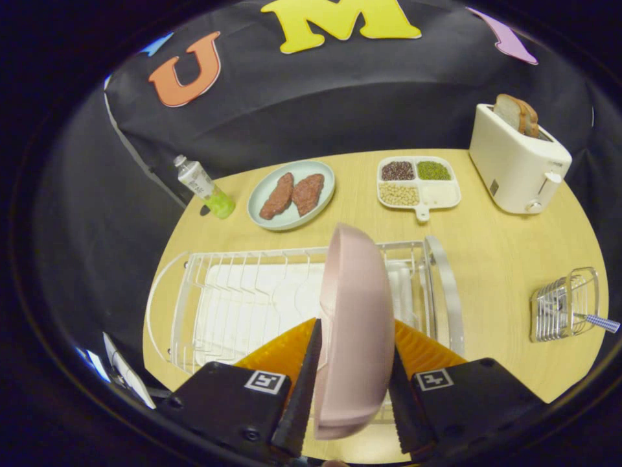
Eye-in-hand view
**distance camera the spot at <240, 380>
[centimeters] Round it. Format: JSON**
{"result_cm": 6}

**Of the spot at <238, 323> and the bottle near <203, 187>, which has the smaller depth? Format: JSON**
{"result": "spot at <238, 323>"}

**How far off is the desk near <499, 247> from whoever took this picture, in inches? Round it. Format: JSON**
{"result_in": 10}

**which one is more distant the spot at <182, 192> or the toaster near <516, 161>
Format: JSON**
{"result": "spot at <182, 192>"}

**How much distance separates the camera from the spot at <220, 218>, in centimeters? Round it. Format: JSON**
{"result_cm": 52}

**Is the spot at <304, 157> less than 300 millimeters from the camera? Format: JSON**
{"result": false}

